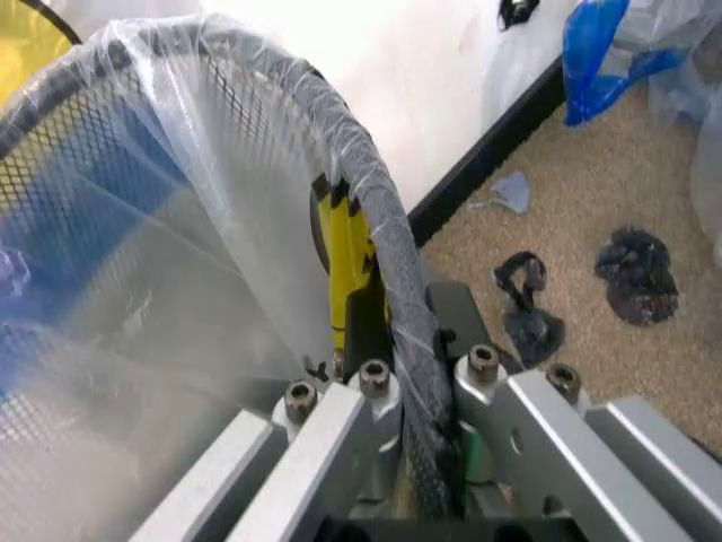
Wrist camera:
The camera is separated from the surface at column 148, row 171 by one hundred eighty-seven millimetres.
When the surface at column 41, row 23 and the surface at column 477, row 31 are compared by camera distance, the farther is the surface at column 477, row 31.
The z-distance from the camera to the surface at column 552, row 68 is four hundred forty-three millimetres.
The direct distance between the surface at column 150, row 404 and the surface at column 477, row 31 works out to three hundred eighty-two millimetres.
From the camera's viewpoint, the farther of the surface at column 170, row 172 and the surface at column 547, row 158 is the surface at column 547, row 158.
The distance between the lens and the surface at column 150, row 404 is two hundred seven millimetres.
